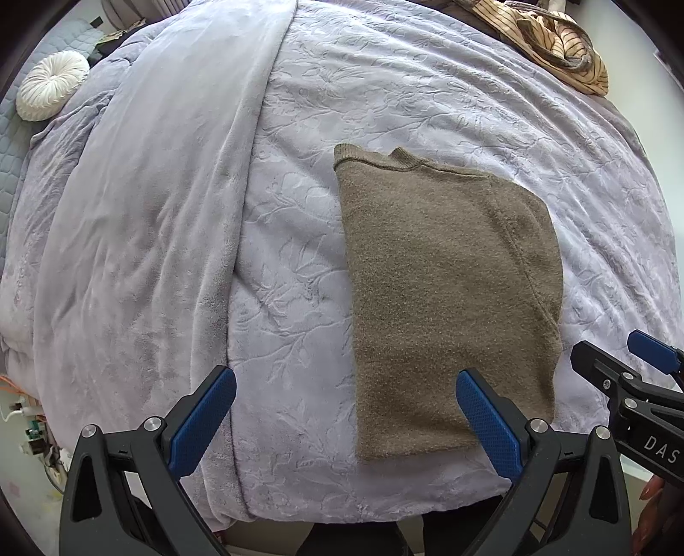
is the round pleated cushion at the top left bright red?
No, it's white or cream
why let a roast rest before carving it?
Resting lets the juices settle back into the meat so less runs out when you cut it.
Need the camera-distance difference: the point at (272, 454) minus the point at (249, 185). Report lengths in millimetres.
-64mm.
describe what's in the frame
A folded brown knit garment lies on a pale lilac bedspread, with black gripper jaws with blue pads along the bottom and a striped cloth at the top right.
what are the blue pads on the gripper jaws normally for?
Gripping objects without slipping
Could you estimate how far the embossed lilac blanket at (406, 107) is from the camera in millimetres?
286mm.
